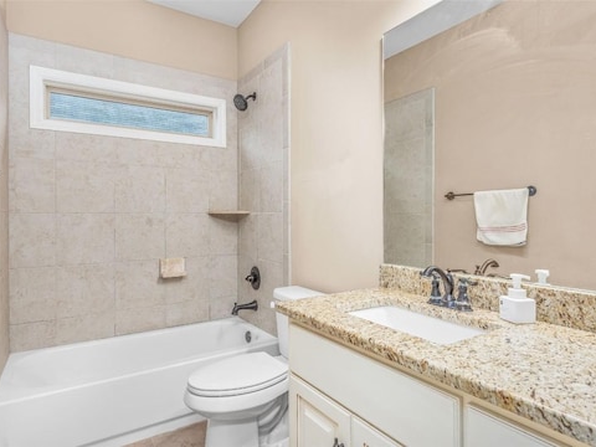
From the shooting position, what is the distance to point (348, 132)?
1826 mm

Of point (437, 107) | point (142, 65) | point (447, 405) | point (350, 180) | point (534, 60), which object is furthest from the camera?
point (142, 65)

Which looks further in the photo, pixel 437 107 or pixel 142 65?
pixel 142 65

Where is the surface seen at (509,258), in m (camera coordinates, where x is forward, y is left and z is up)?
(1.19, -0.69, -0.11)

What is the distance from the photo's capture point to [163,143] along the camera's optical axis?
262 centimetres

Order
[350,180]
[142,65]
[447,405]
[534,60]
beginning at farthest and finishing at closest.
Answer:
1. [142,65]
2. [350,180]
3. [534,60]
4. [447,405]

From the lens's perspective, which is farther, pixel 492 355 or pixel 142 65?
pixel 142 65

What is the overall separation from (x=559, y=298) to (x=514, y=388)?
532 mm

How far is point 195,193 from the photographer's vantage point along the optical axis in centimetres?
275

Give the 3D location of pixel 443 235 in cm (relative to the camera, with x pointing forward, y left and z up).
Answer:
(139, -55, -4)

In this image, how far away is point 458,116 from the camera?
135cm

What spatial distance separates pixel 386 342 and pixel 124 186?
218cm

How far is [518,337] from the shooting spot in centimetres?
94

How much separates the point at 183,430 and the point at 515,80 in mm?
2316

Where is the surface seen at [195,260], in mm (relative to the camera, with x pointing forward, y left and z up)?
(2753, 779, -278)

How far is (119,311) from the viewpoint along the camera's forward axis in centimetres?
248

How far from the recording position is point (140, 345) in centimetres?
248

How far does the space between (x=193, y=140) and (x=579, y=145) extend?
7.74 feet

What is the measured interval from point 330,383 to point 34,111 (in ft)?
7.68

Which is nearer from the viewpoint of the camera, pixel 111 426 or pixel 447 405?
pixel 447 405

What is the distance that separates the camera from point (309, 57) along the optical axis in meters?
2.09

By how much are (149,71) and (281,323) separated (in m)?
1.97

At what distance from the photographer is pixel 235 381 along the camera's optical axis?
1.65 m
